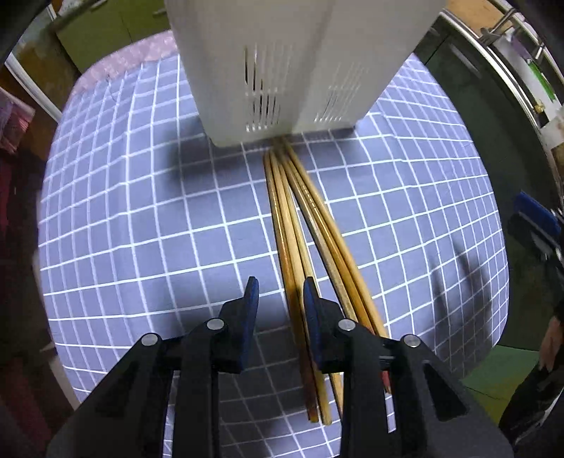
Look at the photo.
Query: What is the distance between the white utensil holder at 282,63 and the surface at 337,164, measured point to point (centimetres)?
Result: Just about 10.1 cm.
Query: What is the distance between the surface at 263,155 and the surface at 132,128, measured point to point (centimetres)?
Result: Just about 14.1 cm.
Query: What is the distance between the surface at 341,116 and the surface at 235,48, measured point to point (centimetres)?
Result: Just about 11.2 cm.
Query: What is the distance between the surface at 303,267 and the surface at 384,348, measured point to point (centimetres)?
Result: Just about 9.4 cm.
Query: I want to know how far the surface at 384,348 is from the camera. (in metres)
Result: The camera is 0.067 m from the surface at 384,348.
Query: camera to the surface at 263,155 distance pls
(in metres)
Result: Approximately 0.169 m.
